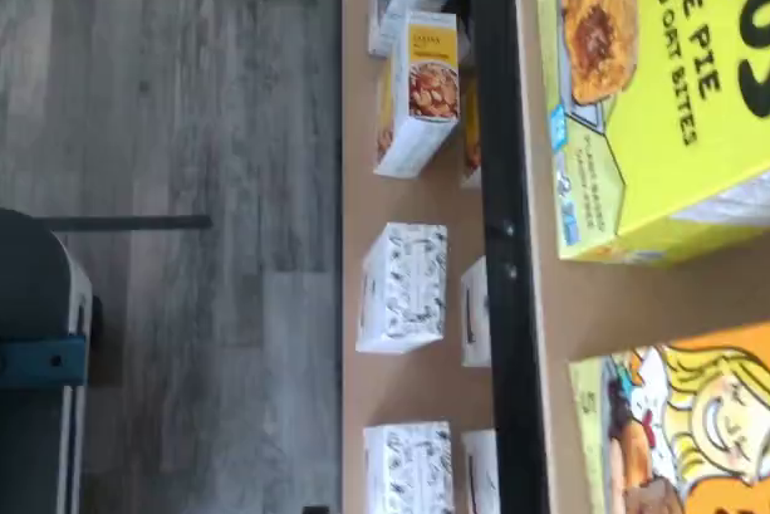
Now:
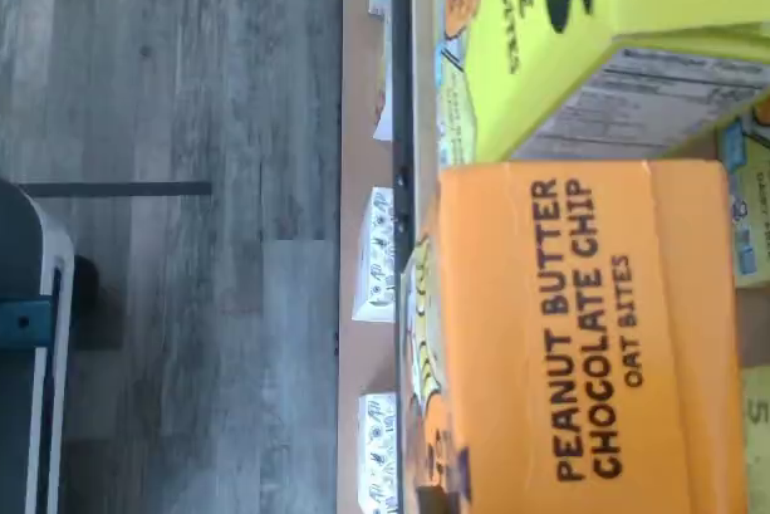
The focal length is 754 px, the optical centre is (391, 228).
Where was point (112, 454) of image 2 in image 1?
[112, 492]
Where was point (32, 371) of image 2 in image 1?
[59, 409]
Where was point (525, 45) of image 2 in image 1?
[708, 123]
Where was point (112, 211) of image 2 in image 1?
[111, 246]
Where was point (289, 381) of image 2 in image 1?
[290, 414]
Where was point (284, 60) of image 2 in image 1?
[281, 97]
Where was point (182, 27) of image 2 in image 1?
[180, 63]
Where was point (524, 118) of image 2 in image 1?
[706, 185]
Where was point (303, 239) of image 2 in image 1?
[302, 272]
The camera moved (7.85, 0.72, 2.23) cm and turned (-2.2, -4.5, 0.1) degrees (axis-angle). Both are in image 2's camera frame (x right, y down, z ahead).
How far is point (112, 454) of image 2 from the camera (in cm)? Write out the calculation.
In image 1: (112, 492)
Lens distortion: small
Corrected for the turn = (112, 492) rotated by (2.2, 4.5, -0.1) degrees = (181, 454)
Shift in x = 181 - 112 = 69 px
Pixels from centre = 181 - 391 = -210 px
Depth = (focal length * move right - pixels from centre * move ahead) / shift = (754 * 7.85 - (-210) * 2.23) / 69 = (5918.9 - (-468.3)) / 69 = 6387.2 / 69 = 92.6 cm
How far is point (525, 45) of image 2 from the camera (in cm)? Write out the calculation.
In image 1: (708, 123)
Lens distortion: small
Corrected for the turn = (708, 123) rotated by (2.2, 4.5, -0.1) degrees = (782, 88)
Shift in x = 782 - 525 = 257 px
Pixels from centre = 782 - 391 = 391 px
Depth = (focal length * move right - pixels from centre * move ahead) / shift = (754 * 7.85 - 391 * 2.23) / 257 = (5918.9 - 871.93) / 257 = 5046.97 / 257 = 19.6 cm
